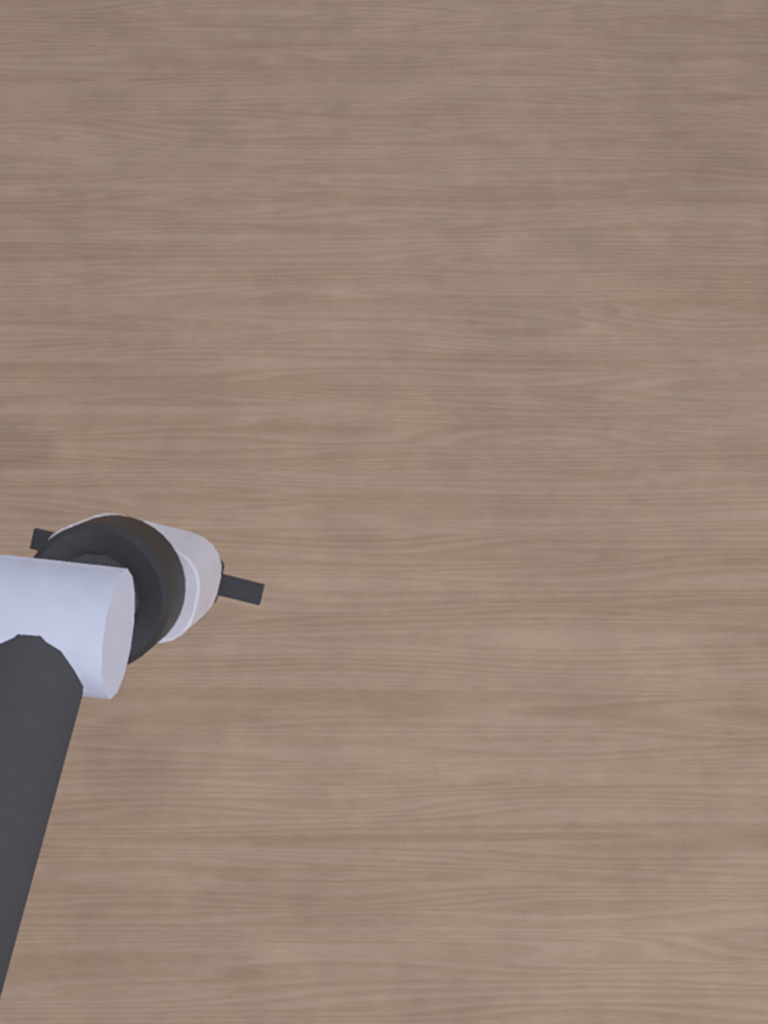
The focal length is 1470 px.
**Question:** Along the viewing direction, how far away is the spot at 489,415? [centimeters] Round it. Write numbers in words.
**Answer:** One hundred seven centimetres

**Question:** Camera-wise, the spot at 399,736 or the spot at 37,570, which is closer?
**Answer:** The spot at 37,570

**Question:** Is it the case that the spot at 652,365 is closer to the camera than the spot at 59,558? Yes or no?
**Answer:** No

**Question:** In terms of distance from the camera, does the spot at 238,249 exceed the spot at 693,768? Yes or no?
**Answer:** Yes

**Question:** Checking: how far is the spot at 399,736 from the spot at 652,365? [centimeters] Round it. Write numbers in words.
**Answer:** Thirty-five centimetres

